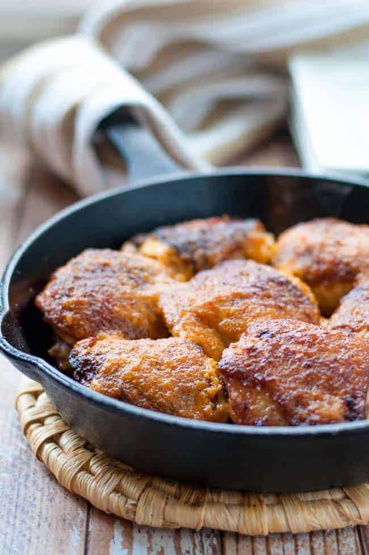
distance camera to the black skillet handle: 77.2 cm
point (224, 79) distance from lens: 87.6 cm
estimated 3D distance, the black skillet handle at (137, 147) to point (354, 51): 21.3 cm
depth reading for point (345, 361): 49.7 cm
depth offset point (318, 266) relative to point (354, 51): -25.9 cm
